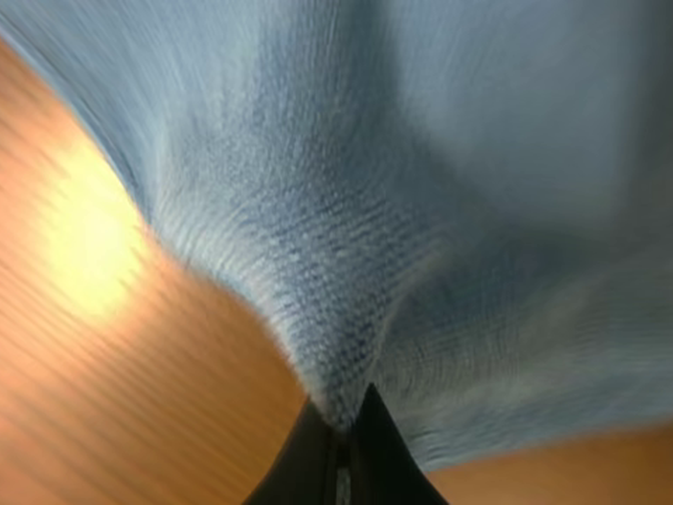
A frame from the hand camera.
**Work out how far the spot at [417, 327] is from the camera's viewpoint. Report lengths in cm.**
Estimated at 11.6 centimeters.

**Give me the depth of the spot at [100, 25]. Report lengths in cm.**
9.6 centimeters.

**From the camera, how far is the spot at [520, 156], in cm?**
The depth is 10.2 centimeters.

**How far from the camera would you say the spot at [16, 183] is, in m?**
I'd say 0.109 meters.

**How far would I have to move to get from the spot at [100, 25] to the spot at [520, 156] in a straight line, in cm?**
Close to 9.6 centimeters.

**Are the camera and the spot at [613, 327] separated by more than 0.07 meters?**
yes

